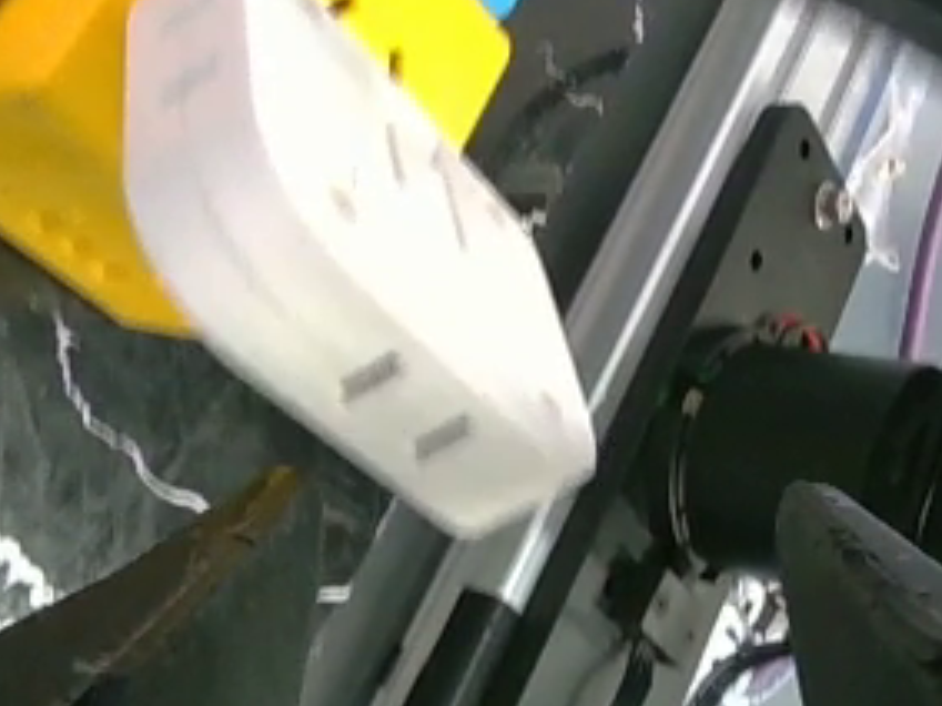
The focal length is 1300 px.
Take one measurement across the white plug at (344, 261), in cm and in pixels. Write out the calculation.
Actual span ≈ 7.0 cm
Endpoints: (130, 16), (551, 497)
Span in the image = sqrt((551 - 130)^2 + (497 - 16)^2) = 639 px
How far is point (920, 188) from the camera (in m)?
0.459
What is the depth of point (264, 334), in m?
0.122
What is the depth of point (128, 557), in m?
0.225
